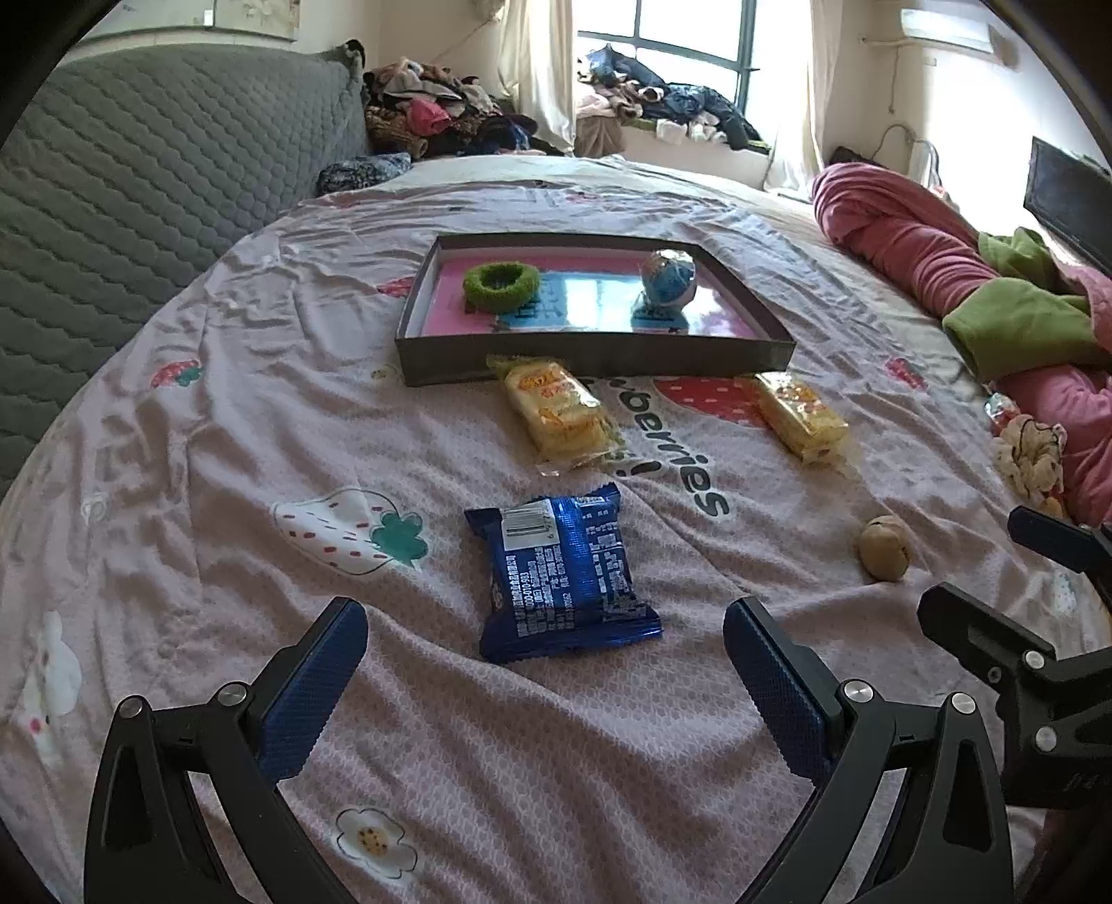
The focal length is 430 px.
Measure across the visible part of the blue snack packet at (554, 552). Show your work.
True size ≈ 6.5 cm
Edge pixels: (543, 496), (573, 650)
Size in pixels = sqrt((573 - 543)^2 + (650 - 496)^2) = 157 px
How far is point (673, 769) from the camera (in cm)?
11.6
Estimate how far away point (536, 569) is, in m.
0.161
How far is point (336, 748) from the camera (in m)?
0.119
